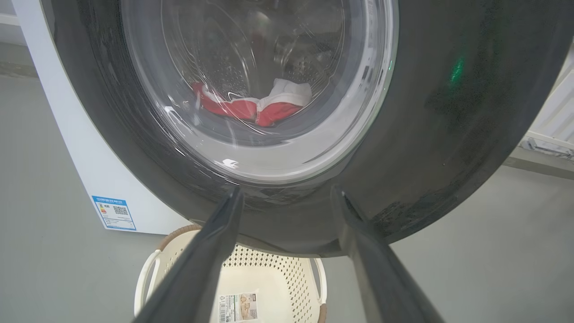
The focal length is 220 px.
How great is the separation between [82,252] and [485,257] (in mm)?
1173

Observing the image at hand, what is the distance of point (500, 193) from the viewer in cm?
103.0

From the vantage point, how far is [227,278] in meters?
0.504

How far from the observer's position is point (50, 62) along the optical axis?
28.5 cm

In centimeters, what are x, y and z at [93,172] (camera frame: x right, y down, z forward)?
(-36.8, 2.7, 41.4)

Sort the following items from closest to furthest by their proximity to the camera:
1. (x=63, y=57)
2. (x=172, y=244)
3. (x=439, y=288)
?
(x=63, y=57), (x=172, y=244), (x=439, y=288)

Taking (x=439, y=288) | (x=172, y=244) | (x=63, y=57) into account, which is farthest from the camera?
(x=439, y=288)

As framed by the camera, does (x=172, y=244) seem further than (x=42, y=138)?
No

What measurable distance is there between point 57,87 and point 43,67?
31 mm

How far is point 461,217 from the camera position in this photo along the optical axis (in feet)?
2.771

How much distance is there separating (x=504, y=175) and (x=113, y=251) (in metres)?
1.754

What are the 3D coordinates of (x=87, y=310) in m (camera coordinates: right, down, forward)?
(-0.388, 0.299, 0.411)

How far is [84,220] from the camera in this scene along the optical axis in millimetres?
554

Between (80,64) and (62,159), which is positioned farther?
(62,159)

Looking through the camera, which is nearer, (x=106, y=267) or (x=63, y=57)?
(x=63, y=57)

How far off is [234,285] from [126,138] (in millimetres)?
386

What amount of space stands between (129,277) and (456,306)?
0.816m

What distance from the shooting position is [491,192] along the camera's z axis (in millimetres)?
1021

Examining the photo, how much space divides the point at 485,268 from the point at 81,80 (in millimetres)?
1098

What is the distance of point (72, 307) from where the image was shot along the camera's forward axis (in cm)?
40.9

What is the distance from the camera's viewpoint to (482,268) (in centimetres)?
67.5

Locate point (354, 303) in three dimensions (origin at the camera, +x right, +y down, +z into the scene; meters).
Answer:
(0.166, 0.346, 0.518)

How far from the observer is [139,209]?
0.483m
